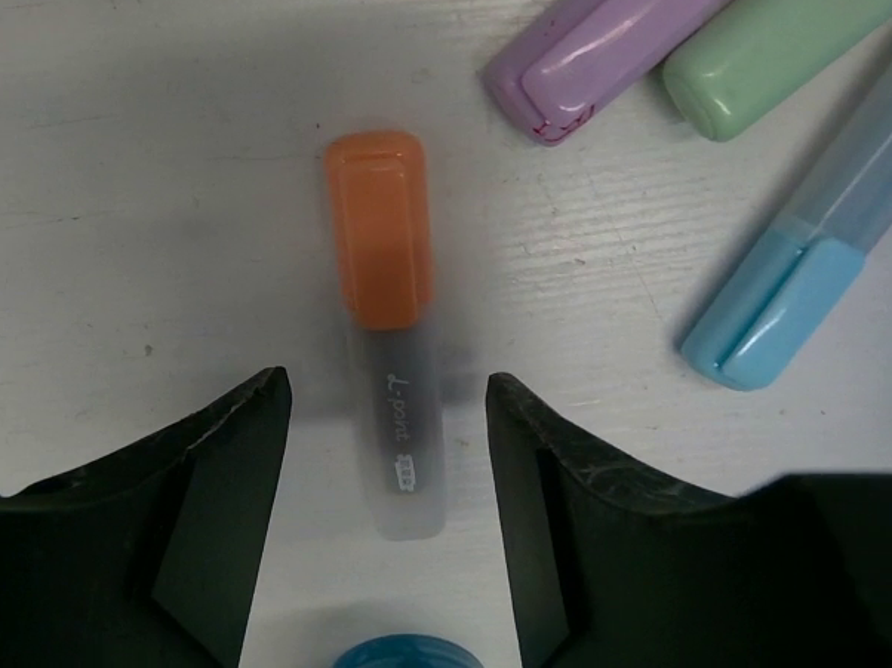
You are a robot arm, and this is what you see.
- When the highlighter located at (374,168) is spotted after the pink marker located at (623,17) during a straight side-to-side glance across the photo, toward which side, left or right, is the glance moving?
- Left.
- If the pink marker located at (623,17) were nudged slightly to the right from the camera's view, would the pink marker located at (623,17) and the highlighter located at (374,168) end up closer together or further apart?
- Further apart.
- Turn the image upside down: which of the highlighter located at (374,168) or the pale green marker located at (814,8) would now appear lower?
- The pale green marker.
